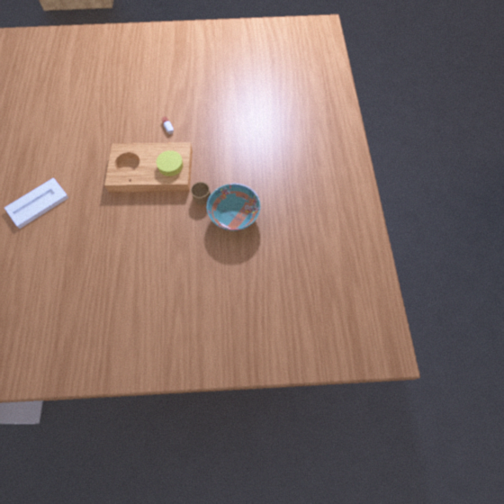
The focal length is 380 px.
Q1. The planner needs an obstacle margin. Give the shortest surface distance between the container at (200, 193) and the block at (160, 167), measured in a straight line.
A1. about 0.9 cm

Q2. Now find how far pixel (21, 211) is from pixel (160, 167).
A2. about 26.7 cm

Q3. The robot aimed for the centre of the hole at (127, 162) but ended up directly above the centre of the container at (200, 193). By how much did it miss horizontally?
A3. about 15.4 cm

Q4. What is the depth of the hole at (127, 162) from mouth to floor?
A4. about 1.9 cm

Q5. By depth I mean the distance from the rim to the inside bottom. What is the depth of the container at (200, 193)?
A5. about 1.9 cm

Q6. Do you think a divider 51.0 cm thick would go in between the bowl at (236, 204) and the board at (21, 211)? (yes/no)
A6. no

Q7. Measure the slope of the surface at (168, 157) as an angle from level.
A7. about 0 deg

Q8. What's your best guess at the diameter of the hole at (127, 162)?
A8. about 4.7 cm

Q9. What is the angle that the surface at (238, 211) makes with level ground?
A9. about 0 deg

